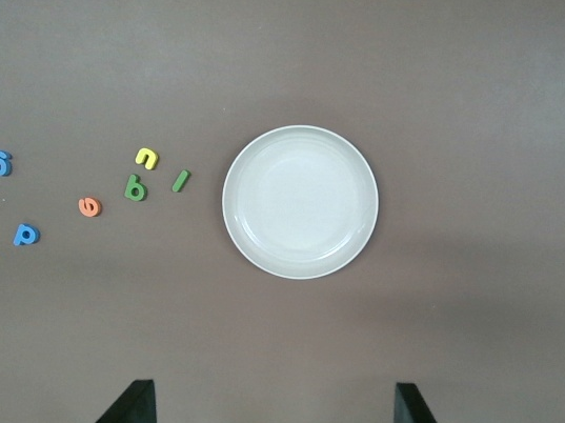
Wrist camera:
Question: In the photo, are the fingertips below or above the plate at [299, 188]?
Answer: below

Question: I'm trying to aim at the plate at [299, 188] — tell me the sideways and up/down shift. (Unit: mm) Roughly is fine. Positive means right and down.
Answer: +6, -88

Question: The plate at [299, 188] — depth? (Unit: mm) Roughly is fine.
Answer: 535

